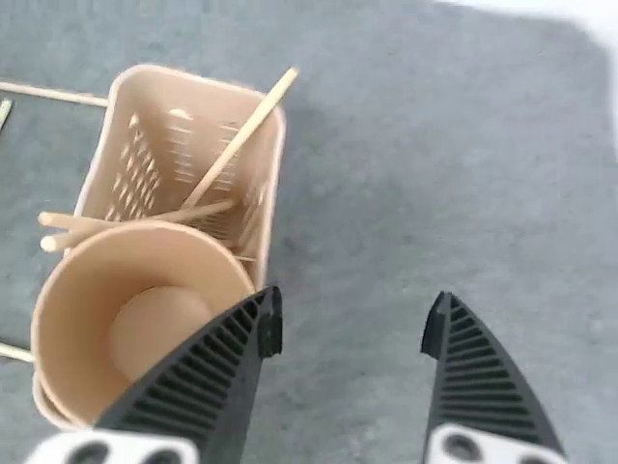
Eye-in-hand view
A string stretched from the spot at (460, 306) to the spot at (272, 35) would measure 14.0 in.
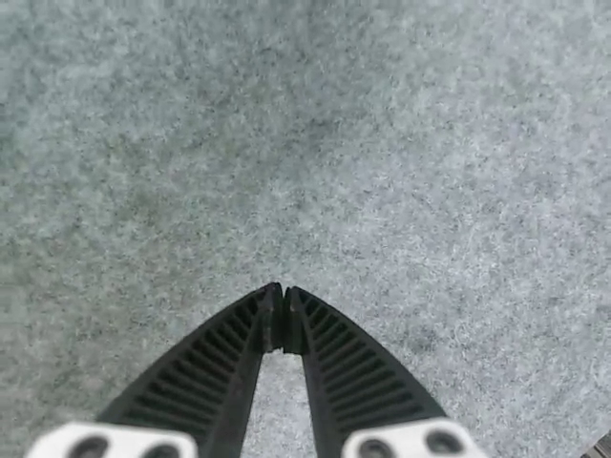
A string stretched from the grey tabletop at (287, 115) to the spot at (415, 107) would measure 2.0 in.
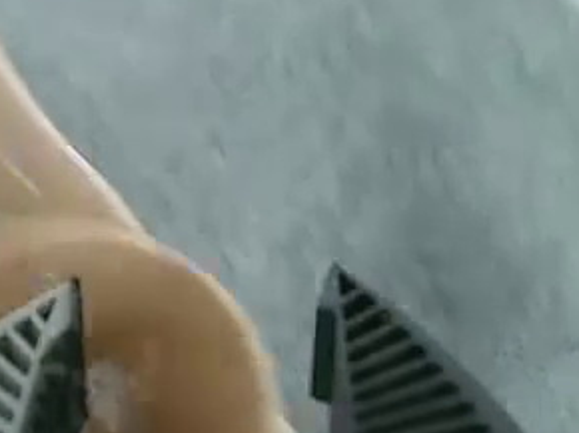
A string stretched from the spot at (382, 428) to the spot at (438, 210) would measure 11.0 in.
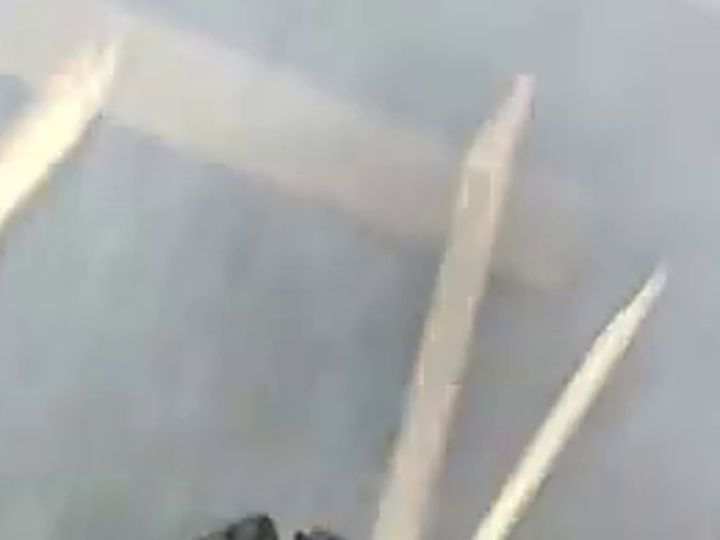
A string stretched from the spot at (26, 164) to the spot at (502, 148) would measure 6.1 in.
